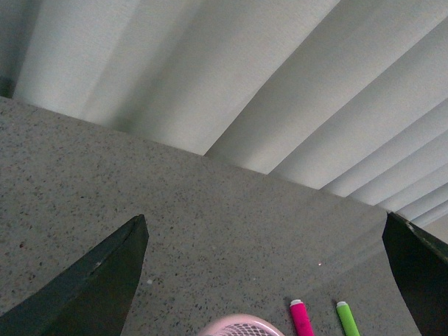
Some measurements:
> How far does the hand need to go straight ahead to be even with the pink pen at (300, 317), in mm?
114 mm
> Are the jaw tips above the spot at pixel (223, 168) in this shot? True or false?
false
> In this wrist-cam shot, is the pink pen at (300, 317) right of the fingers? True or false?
true
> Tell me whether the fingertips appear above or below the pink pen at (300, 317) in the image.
above
